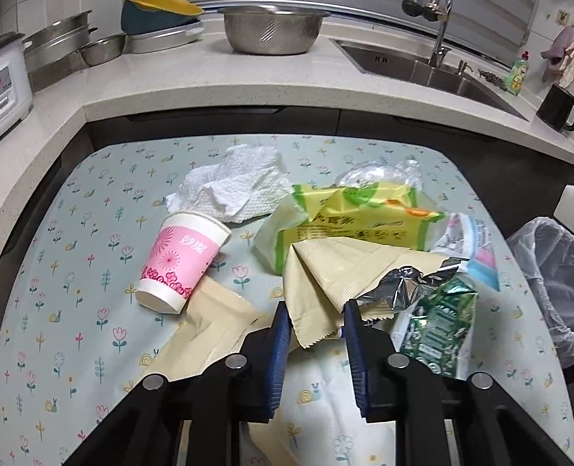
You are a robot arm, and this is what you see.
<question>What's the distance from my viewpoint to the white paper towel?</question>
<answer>11.2in from the camera.</answer>
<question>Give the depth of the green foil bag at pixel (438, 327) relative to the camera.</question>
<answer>Depth: 8.2in.</answer>
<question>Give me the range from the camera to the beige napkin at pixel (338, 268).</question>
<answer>5.3in, roughly.</answer>
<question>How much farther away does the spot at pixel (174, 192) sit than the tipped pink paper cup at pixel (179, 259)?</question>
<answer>Close to 4.9in.</answer>
